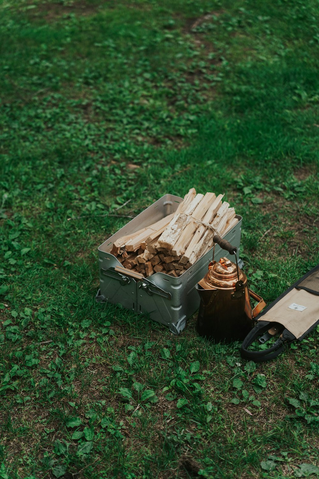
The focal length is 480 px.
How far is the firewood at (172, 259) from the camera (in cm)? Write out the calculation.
Edges: (162, 260), (180, 257)
Real size: about 14.3 cm
Size in the image = sqrt((180 - 162)^2 + (260 - 257)^2) = 18 px
Depth = focal length * real size / size in the image = 480 * 14.3 / 18 = 381.3 cm
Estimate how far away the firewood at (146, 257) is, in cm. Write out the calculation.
Edges: (138, 262), (149, 252)
Real size: about 12.0 cm
Size in the image = sqrt((149 - 138)^2 + (262 - 252)^2) = 15 px
Depth = focal length * real size / size in the image = 480 * 12.0 / 15 = 384.0 cm
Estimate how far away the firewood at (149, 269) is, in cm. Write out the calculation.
Edges: (147, 261), (150, 275)
Real size: about 11.6 cm
Size in the image = sqrt((150 - 147)^2 + (275 - 261)^2) = 14 px
Depth = focal length * real size / size in the image = 480 * 11.6 / 14 = 397.7 cm
